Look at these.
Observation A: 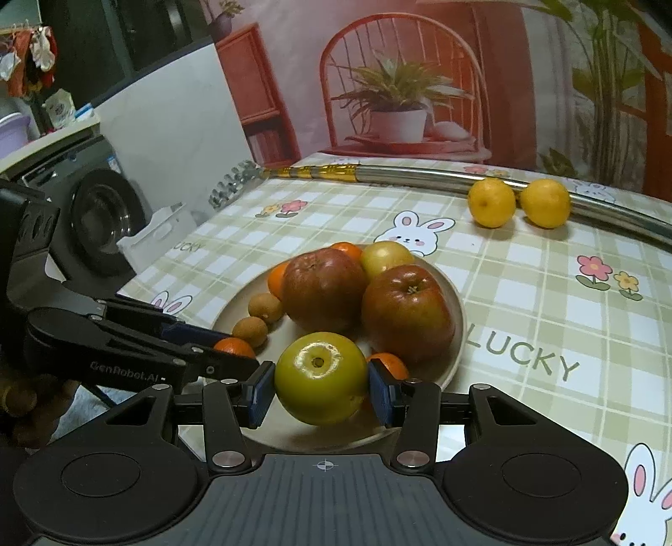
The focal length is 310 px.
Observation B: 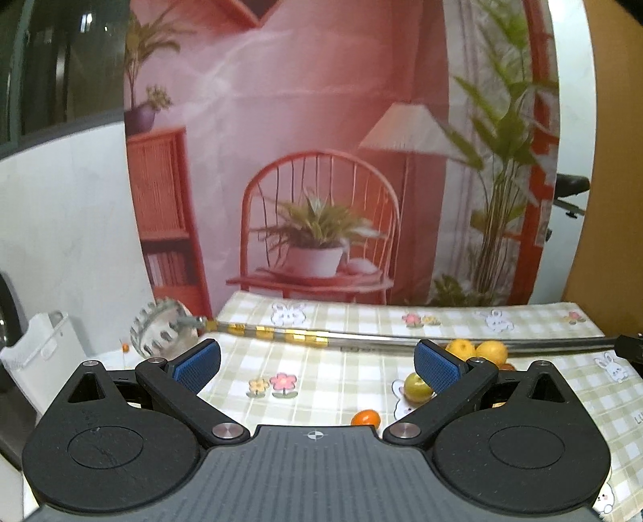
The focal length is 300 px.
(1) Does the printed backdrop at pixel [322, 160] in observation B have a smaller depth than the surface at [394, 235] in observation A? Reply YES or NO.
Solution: NO.
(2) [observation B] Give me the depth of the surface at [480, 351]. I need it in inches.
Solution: 17.2 in.
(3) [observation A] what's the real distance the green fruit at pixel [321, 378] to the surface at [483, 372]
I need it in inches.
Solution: 5.2 in.
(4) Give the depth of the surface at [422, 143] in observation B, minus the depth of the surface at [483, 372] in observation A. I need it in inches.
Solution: 18.1 in.
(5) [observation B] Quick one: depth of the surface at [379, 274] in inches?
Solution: 32.3 in.
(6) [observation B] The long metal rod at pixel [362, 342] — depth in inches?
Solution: 20.0 in.
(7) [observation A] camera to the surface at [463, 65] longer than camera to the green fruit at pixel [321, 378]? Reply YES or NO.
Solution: YES.
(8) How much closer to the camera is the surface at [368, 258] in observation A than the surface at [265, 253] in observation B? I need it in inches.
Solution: 22.0 in.
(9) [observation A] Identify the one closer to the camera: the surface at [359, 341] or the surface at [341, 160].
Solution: The surface at [359, 341].
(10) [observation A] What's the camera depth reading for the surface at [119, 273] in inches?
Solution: 45.2 in.
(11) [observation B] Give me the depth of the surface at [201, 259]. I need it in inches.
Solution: 32.0 in.
